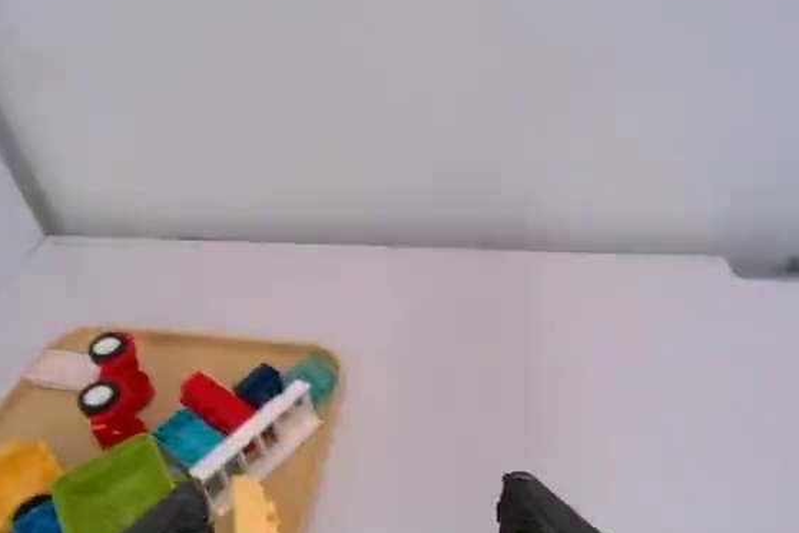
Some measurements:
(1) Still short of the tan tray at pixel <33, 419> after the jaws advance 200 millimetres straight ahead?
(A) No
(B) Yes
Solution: B
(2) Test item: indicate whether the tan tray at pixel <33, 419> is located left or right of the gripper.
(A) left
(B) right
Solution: A
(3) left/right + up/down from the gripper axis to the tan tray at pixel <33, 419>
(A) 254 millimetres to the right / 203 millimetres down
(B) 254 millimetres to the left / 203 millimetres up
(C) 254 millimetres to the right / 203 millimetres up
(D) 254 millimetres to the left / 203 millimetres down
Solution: D
